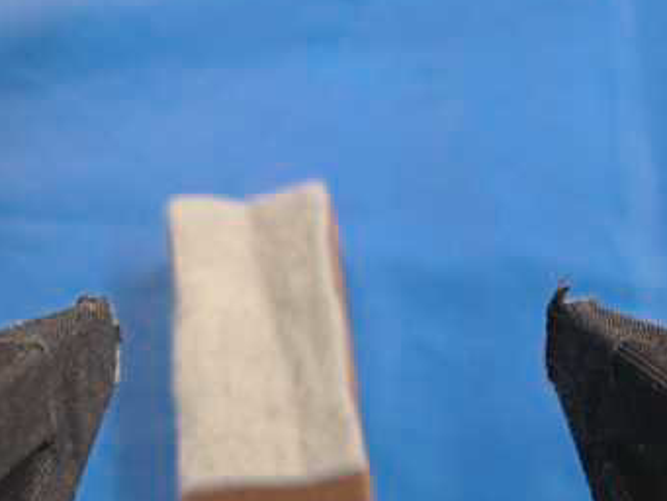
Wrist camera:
Operator: How much greater is the camera distance to the spot at (638, 229) than to the sponge at (265, 353)?
Robot: The spot at (638, 229) is 5.9cm farther back.
